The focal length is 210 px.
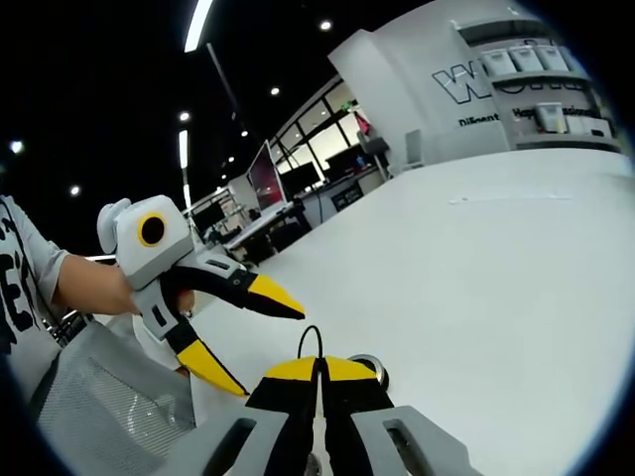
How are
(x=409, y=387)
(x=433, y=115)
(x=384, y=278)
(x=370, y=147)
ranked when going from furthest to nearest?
(x=370, y=147) → (x=433, y=115) → (x=384, y=278) → (x=409, y=387)

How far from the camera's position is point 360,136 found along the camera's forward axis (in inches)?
93.07

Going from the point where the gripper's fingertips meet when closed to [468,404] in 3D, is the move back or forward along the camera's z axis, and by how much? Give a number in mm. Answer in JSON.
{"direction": "back", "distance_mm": 40}

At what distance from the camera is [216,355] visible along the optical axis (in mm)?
279

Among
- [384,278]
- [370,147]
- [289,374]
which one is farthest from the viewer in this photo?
[370,147]

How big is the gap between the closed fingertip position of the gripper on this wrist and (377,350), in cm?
7.5

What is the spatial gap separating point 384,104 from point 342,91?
4.554 ft

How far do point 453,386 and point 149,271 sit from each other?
0.253 metres

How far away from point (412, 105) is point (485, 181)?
2.081 m

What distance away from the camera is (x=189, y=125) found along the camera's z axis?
2.254 metres

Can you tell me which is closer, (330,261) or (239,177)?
(330,261)

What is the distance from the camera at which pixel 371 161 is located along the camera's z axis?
248.7 cm

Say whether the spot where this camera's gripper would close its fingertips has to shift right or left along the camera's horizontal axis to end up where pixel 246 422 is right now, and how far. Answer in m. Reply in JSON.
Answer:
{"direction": "left", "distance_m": 0.026}

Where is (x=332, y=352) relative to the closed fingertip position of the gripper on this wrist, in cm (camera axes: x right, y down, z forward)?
(0.9, 4.0, 7.2)

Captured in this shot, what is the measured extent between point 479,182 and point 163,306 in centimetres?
65.0

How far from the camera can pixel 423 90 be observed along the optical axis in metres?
1.587

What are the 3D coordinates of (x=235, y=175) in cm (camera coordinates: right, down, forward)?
(-206.3, -192.2, 463.0)

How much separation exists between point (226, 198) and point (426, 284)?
5.041 metres

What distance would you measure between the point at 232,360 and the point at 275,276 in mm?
251

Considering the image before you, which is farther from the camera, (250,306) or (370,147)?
(370,147)

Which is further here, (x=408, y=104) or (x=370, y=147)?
(x=370, y=147)

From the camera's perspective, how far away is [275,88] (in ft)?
8.661

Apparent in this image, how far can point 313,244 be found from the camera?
57.1 cm

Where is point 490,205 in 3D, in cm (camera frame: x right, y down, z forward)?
(31.9, -8.9, 29.0)

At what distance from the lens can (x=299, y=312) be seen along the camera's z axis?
153 mm

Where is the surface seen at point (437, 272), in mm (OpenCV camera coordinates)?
(144, 23, 229)

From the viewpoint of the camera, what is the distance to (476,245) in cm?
22.6
